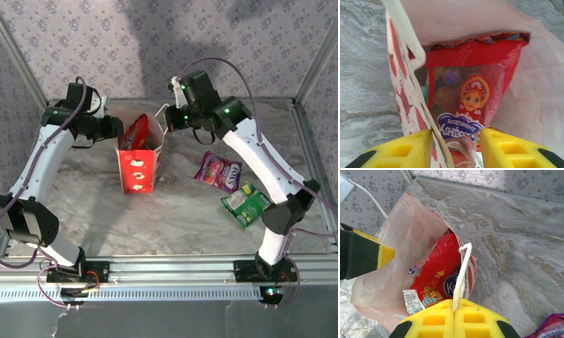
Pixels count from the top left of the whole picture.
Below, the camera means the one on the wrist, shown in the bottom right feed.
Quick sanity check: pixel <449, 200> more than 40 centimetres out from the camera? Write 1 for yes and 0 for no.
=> 1
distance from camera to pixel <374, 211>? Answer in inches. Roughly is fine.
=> 25 inches
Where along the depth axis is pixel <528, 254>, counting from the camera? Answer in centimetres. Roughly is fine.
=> 40 centimetres
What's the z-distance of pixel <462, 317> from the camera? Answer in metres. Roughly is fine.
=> 0.07 metres
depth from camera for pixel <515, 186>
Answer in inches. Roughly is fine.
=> 19 inches
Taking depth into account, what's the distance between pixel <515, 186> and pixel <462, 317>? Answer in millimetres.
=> 533 millimetres
